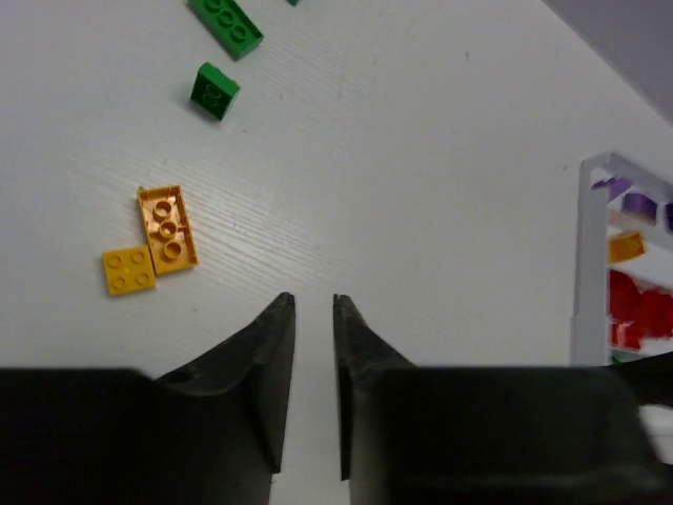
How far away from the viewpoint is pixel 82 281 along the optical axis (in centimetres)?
30.1

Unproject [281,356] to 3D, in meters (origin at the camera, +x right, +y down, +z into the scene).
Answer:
(-0.012, 0.025, 0.103)

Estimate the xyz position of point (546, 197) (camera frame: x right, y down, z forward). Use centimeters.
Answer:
(28.4, -7.7, 53.5)

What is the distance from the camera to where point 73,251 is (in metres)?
0.301

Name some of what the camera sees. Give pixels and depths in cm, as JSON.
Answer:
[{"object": "yellow bricks", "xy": [130, 270], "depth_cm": 29.8}, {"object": "orange brick", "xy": [166, 227], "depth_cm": 31.7}]

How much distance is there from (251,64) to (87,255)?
21.8 centimetres

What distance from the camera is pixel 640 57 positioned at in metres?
0.612

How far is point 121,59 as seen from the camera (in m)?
0.329

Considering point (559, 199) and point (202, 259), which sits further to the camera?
point (559, 199)

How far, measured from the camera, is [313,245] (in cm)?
38.5

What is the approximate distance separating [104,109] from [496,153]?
1.389 feet

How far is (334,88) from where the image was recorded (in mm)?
412

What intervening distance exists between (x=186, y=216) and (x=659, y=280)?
2.274 ft

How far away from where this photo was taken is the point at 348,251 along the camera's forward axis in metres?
0.400

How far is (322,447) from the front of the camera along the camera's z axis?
368 mm

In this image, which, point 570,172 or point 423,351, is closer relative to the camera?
point 423,351

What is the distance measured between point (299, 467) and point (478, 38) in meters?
0.527

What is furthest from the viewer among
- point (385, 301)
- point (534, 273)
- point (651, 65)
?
point (651, 65)
